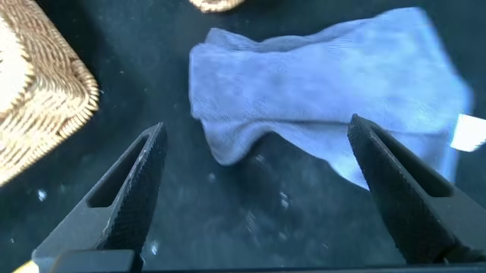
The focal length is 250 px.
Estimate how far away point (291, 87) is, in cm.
14.3
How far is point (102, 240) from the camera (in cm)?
6.5
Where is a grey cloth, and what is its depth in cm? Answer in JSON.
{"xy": [285, 86], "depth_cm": 14.3}
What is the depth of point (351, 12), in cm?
18.8
